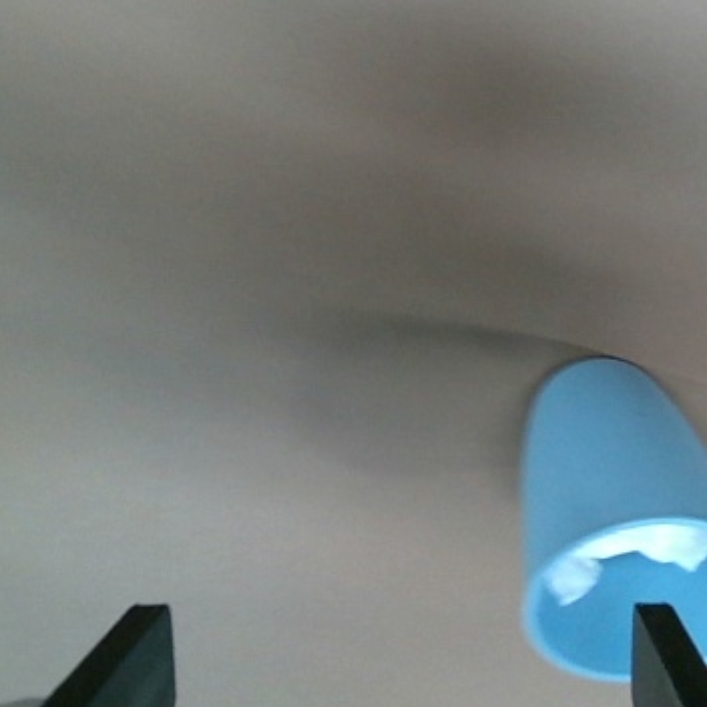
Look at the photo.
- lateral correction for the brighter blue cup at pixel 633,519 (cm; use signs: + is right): 6
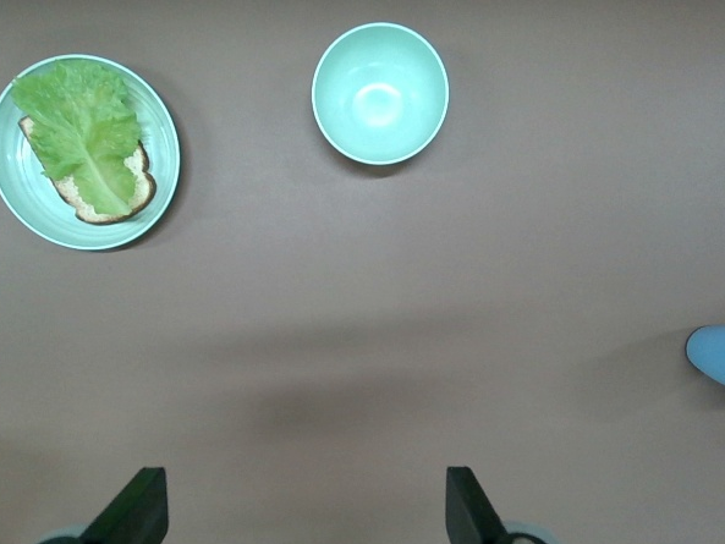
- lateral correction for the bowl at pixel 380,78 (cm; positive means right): 6
